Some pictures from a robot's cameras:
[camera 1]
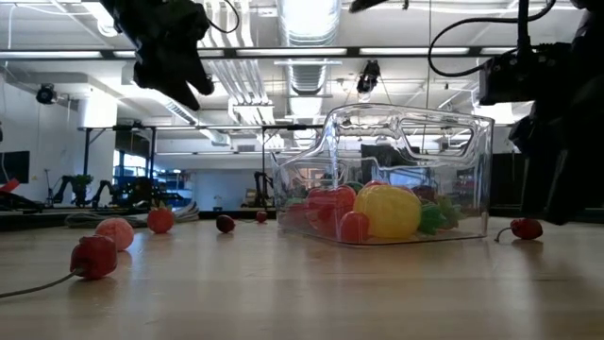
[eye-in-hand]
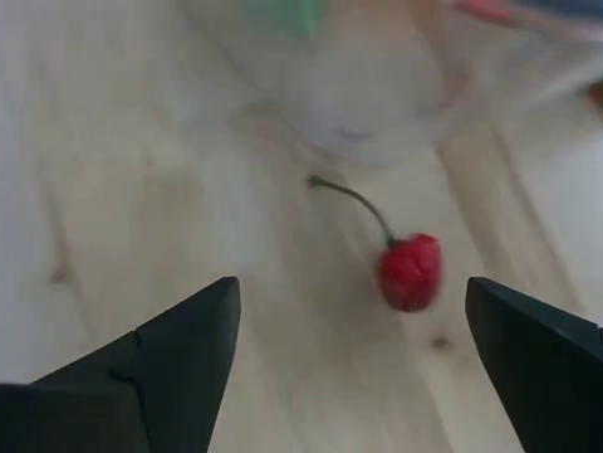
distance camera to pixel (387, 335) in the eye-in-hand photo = 0.128 m
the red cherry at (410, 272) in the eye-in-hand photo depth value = 0.115 m
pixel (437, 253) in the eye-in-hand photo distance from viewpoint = 0.117 m
